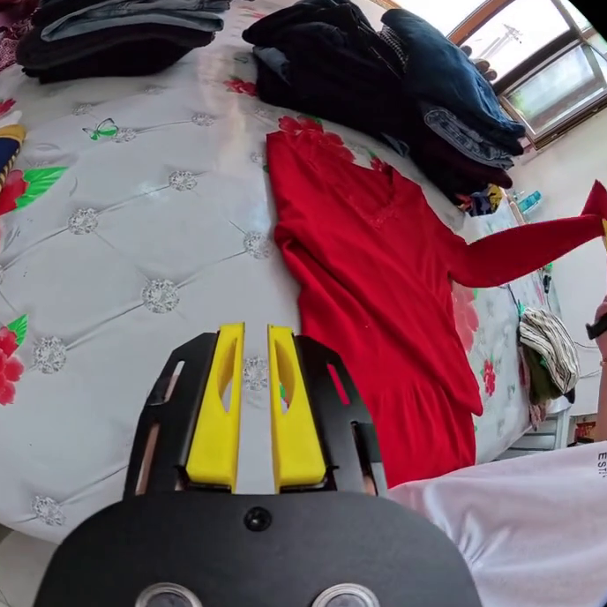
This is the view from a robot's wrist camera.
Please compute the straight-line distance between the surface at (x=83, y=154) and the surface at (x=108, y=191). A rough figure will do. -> 9 centimeters.
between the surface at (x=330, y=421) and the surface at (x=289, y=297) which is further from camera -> The surface at (x=289, y=297).
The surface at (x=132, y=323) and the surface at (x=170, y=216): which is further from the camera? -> The surface at (x=170, y=216).
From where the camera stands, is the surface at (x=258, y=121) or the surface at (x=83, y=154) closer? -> The surface at (x=83, y=154).
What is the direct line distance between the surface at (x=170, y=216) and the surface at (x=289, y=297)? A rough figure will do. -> 17 centimeters.
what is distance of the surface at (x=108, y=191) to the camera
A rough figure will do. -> 21 centimeters.
